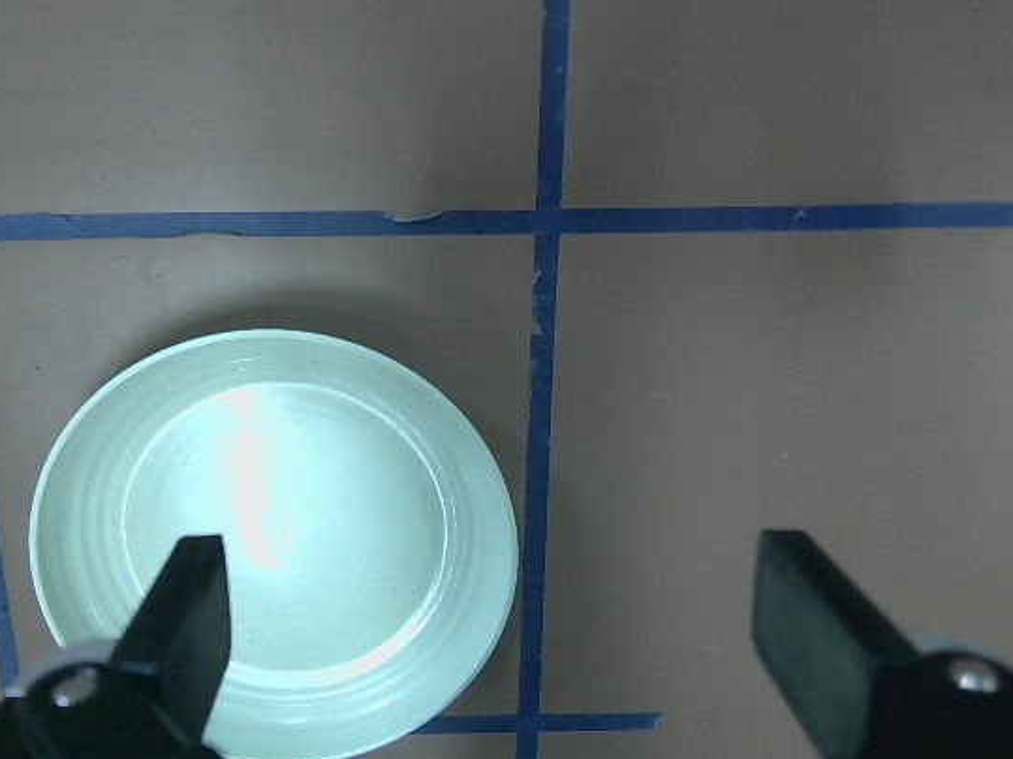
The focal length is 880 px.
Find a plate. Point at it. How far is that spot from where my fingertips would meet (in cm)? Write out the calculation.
Where the fingertips would meet: at (489, 556), depth ≈ 15.9 cm
Plate: at (350, 491), depth ≈ 37.1 cm
Ahead = object depth - fingertip depth = 37.1 - 15.9 = 21.2 cm
Right of the fingertips ≈ -4.3 cm
Down from the fingertips ≈ 2.4 cm
Distance = sqrt(ahead^2 + right^2 + down^2) = sqrt(21.2^2 + (-4.3)^2 + 2.4^2) = 21.8 cm
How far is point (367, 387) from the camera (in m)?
0.352
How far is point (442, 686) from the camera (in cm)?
37.9
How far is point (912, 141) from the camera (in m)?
0.341
